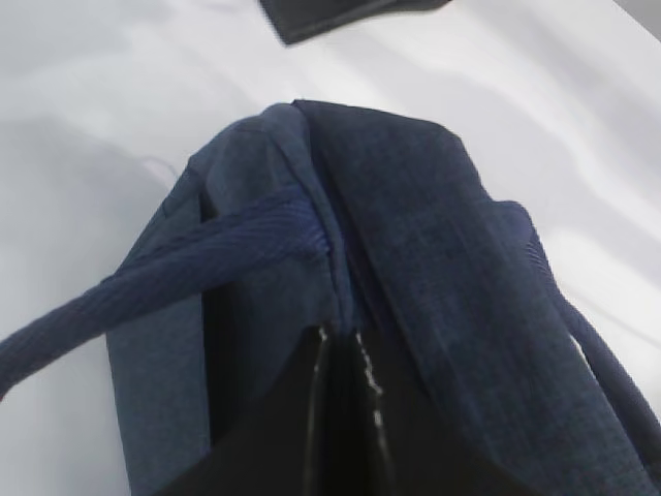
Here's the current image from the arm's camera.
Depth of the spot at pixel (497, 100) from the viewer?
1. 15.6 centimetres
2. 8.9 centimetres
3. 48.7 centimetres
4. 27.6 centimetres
3.

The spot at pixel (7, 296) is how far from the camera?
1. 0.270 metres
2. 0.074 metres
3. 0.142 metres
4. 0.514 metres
1.

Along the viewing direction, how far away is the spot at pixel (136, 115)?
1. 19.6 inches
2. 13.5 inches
2.

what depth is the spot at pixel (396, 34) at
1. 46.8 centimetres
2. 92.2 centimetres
1.

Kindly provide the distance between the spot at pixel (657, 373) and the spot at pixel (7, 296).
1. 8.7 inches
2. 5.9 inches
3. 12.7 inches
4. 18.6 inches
4.

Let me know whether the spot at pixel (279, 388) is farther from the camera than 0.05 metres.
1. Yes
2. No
1.

